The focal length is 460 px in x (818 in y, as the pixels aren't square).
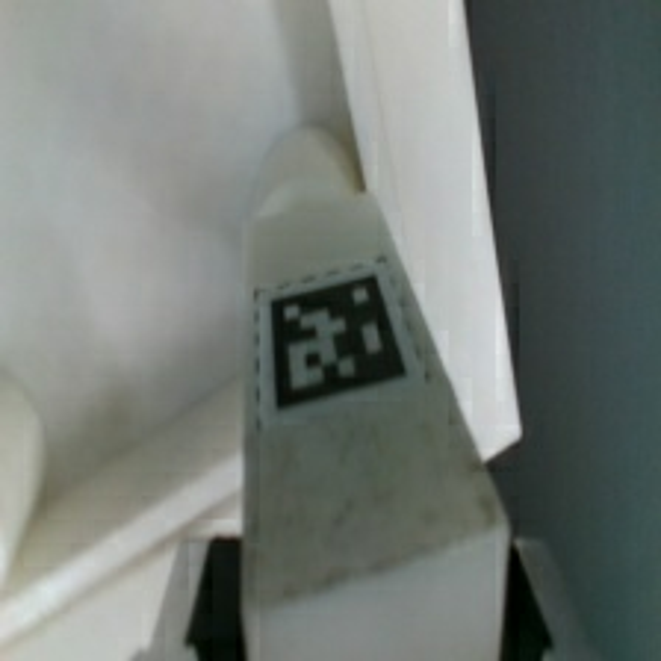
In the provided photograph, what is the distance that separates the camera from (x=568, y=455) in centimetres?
17.5

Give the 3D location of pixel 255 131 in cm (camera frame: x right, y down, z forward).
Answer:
(-2.3, -3.2, 13.6)

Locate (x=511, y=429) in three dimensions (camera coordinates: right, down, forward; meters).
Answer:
(0.052, 0.017, 0.137)

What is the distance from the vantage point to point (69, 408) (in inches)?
6.19

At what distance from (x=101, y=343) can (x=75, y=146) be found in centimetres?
3.7

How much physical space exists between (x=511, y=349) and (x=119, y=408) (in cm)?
13.4

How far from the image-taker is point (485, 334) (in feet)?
0.42

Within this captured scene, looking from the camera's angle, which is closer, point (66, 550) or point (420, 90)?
point (420, 90)

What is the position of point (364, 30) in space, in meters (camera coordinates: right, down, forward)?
(0.007, -0.038, 0.106)

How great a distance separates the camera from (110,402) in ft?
0.52

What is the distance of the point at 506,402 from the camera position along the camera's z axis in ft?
0.44

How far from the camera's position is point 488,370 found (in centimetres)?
13.2

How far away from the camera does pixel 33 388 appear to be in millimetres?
155

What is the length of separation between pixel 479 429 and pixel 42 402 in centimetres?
14.1

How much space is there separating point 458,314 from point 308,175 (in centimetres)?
4.6

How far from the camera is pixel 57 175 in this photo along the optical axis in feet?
0.45

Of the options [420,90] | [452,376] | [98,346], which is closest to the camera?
[420,90]

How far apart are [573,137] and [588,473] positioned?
0.08m

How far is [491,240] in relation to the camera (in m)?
0.12

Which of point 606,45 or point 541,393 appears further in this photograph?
point 541,393

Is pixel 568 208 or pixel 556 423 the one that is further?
pixel 556 423

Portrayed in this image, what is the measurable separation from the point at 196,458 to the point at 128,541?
0.02 metres

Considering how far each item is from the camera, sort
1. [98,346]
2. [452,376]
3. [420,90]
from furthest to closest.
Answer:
[98,346] → [452,376] → [420,90]
